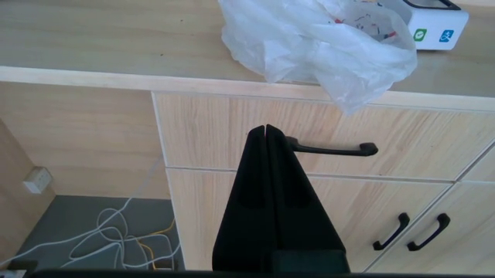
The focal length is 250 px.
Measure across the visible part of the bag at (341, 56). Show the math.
True span ≈ 18.2 cm
Opposite edges: (232, 56), (416, 56)
Apparent span = 416 - 232 = 184 px
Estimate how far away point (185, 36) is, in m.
0.339
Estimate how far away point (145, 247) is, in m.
1.022
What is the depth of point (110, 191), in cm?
114.8
